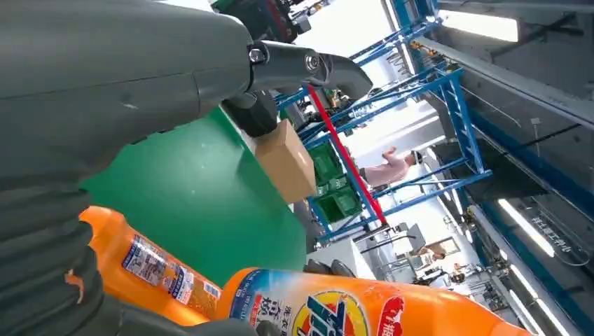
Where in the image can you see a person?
(388, 169)

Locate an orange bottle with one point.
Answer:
[365, 308]

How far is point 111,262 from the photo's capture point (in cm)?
30.8

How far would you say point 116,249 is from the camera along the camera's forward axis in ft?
1.041

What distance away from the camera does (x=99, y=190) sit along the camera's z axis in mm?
402

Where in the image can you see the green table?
(204, 190)

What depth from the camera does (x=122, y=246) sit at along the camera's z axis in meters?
0.326

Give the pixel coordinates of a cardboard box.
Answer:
(287, 161)

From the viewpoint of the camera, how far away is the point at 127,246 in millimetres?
329
